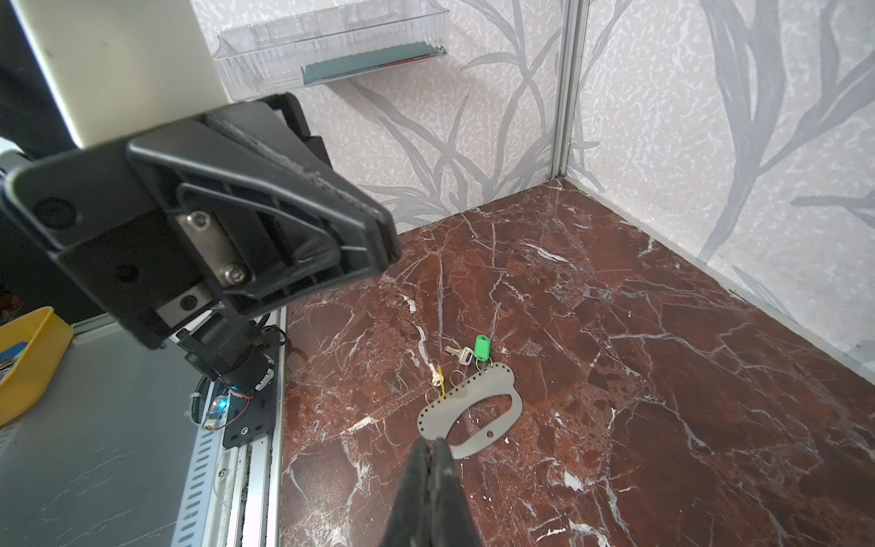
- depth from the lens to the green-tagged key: 18.6 inches
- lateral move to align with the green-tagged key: right by 3.5 inches
